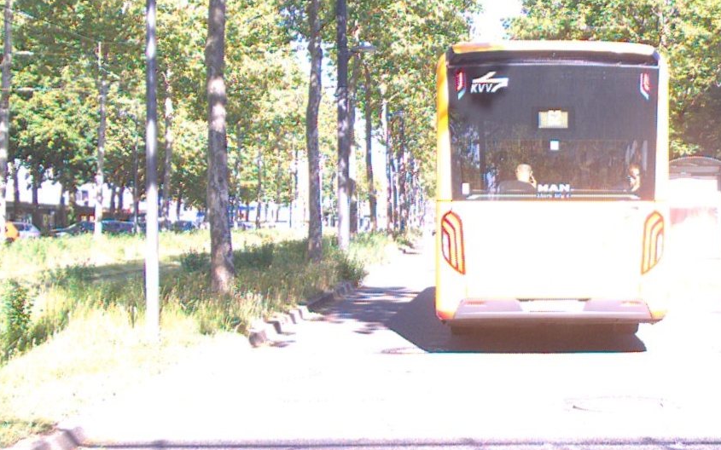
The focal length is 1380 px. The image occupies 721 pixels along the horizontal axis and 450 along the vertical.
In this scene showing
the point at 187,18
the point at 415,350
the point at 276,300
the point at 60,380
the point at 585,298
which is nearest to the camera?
the point at 60,380

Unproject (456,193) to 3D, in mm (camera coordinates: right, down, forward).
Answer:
(1000, -318, 14439)

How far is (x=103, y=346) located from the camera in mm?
13961

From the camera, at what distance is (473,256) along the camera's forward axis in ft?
47.1

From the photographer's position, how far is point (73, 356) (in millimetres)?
13001

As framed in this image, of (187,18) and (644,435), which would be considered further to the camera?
(187,18)

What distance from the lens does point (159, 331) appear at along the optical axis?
1545 centimetres

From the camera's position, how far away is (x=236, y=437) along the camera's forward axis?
976 centimetres

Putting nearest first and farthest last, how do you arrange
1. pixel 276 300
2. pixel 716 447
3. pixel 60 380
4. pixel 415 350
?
pixel 716 447
pixel 60 380
pixel 415 350
pixel 276 300

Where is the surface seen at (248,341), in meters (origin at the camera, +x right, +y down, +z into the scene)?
(-1.26, 1.27, 16.09)

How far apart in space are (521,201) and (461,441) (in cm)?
553

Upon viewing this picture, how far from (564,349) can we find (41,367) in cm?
582

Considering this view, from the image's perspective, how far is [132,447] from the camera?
9.40 meters

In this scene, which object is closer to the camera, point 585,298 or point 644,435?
point 644,435

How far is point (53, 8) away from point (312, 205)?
28.4m

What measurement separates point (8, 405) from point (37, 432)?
1024mm

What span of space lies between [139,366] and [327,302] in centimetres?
1093

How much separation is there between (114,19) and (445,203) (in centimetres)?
4443

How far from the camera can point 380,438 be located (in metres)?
9.62

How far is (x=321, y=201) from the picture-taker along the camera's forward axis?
33.1 metres

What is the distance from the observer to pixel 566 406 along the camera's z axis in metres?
11.0

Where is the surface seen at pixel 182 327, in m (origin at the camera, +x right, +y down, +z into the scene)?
(-2.06, 1.14, 16.50)

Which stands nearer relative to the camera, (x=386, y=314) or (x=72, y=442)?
(x=72, y=442)
